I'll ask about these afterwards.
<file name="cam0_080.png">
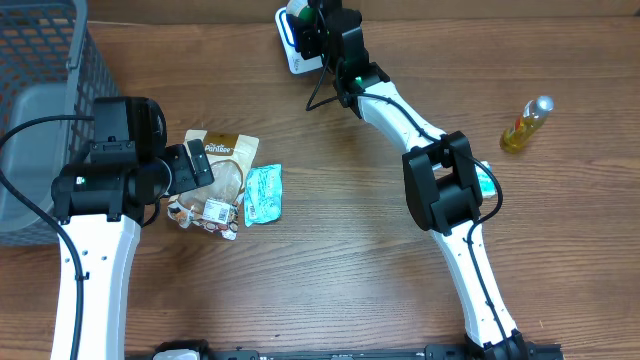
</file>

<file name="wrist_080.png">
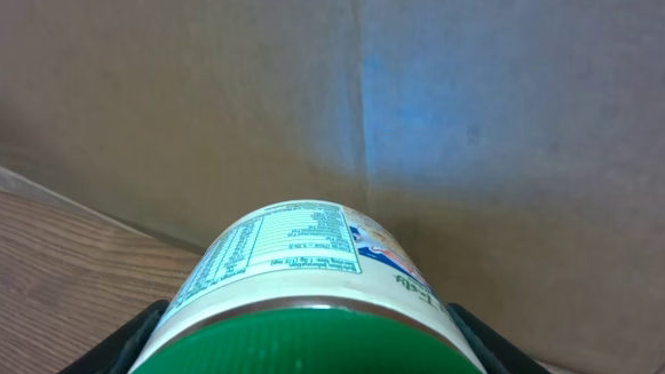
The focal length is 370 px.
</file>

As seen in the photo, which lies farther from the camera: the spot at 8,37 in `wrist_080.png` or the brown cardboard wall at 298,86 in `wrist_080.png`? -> The spot at 8,37 in `wrist_080.png`.
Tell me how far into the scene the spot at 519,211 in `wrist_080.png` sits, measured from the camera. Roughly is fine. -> Somewhere near 16 cm.
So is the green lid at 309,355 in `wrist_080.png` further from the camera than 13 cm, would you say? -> no
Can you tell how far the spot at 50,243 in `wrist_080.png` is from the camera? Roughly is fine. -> Somewhere near 33 cm.
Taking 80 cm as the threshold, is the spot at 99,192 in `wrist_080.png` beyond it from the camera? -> no
